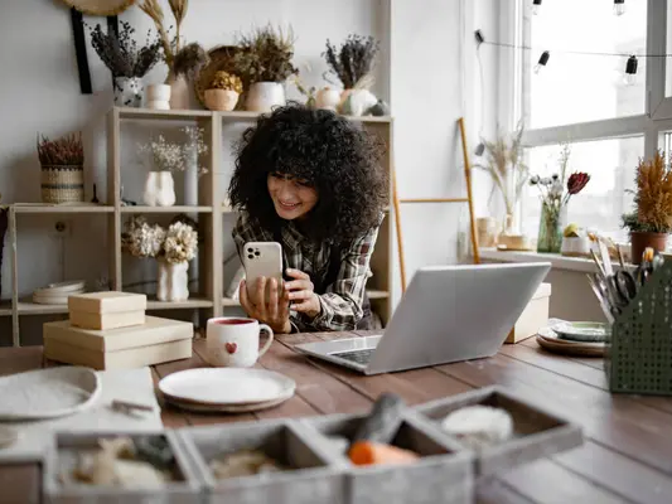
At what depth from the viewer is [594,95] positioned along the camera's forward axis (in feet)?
11.4

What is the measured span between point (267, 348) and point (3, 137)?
2324 mm

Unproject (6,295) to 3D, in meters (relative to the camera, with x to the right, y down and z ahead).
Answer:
(-1.51, 0.20, 3.28)

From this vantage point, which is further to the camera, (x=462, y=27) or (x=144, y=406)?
(x=462, y=27)

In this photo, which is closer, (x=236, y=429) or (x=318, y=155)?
(x=236, y=429)

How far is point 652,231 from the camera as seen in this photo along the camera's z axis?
2.69m

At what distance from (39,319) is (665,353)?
2.86 m

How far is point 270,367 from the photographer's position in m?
1.39

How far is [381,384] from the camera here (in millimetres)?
1255

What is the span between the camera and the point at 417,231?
3.89 m

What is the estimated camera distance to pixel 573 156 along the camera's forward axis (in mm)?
3593

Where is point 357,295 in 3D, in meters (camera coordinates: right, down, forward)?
(0.07, 0.13, 2.24)

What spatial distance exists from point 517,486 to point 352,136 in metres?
1.69

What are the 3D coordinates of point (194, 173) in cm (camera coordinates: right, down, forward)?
(-69, -38, 352)

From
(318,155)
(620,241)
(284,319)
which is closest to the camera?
(284,319)

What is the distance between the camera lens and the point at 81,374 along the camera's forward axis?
1143 millimetres

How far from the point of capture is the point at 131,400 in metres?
1.08

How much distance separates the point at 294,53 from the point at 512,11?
1.21 metres

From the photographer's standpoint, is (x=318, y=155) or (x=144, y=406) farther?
(x=318, y=155)

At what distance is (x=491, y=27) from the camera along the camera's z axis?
156 inches

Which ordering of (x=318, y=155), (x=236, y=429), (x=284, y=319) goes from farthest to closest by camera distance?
(x=318, y=155), (x=284, y=319), (x=236, y=429)

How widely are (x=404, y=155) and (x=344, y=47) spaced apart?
678 millimetres

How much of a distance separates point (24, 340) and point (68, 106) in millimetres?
1105
